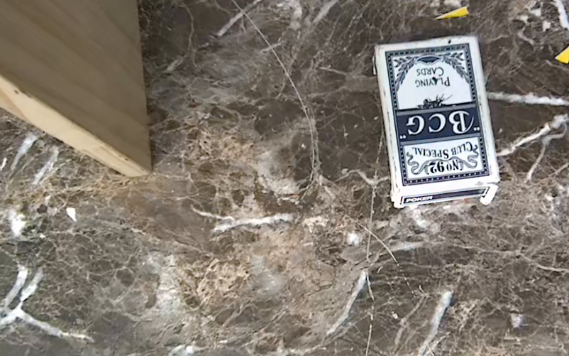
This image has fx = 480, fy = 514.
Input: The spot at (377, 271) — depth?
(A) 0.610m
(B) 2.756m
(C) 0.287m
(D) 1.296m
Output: C
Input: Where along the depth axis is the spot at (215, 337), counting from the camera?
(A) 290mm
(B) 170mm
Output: A
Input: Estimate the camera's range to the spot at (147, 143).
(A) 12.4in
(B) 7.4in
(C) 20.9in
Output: A
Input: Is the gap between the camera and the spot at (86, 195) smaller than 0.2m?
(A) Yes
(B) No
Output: B
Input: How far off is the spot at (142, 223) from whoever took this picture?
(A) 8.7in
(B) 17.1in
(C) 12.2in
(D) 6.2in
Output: C
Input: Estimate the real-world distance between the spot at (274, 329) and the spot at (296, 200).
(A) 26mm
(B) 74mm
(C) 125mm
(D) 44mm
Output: B
